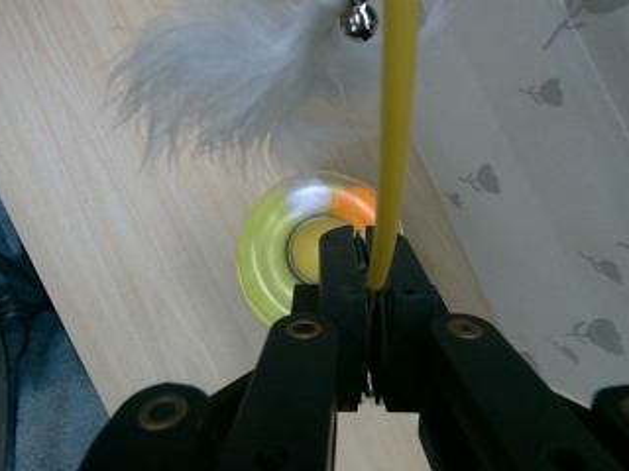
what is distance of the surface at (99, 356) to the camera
297mm
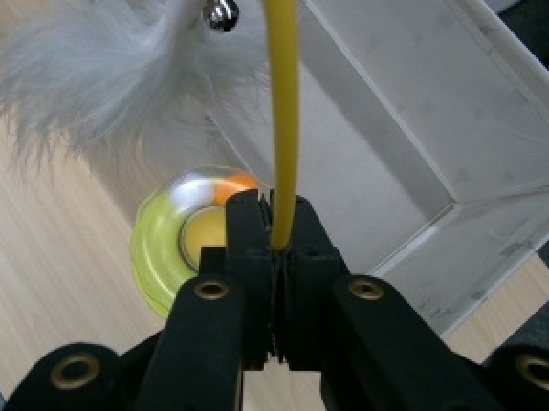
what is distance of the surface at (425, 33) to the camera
456mm
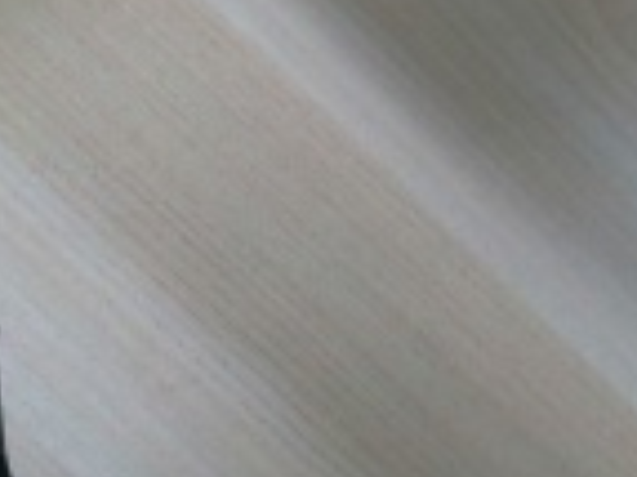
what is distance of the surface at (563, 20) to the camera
184mm
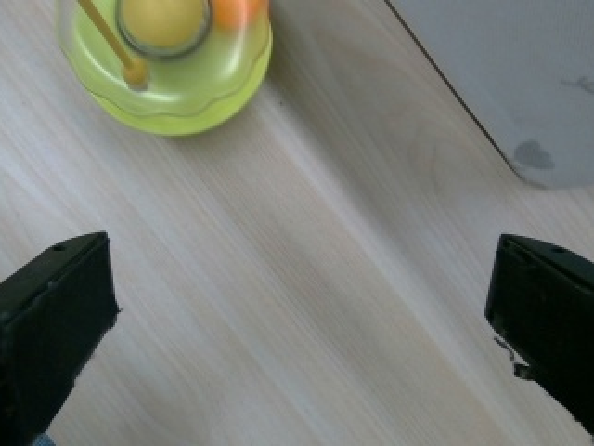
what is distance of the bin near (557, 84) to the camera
167mm
